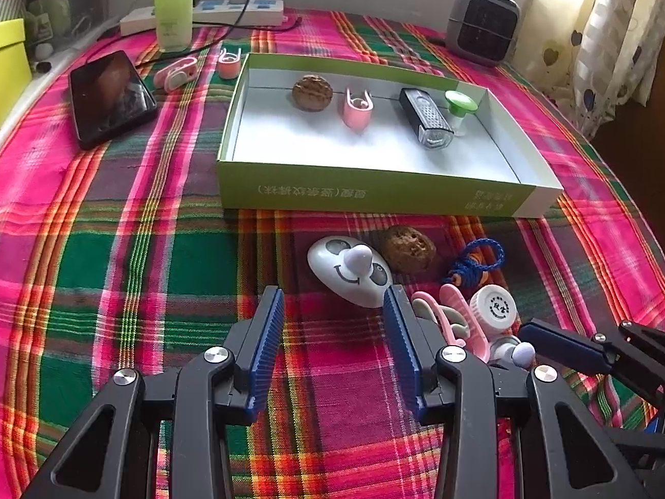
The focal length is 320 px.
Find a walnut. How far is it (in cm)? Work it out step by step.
Pixel: (312, 93)
Edge pixels: (298, 107), (325, 80)
Size in pixels = sqrt((325 - 298)**2 + (107 - 80)**2) = 38 px
Real size ~ 3.0 cm
Depth = focal length * real size / size in pixels = 320 * 3.0 / 38 = 25.3 cm
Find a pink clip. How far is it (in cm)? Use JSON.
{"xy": [357, 110], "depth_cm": 23.1}
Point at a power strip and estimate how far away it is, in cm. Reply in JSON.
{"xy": [263, 13], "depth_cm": 37.2}
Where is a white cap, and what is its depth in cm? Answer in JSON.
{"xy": [493, 308], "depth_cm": 14.0}
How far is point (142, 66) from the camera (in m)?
0.27
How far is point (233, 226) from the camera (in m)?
0.17
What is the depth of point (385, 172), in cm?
16.2
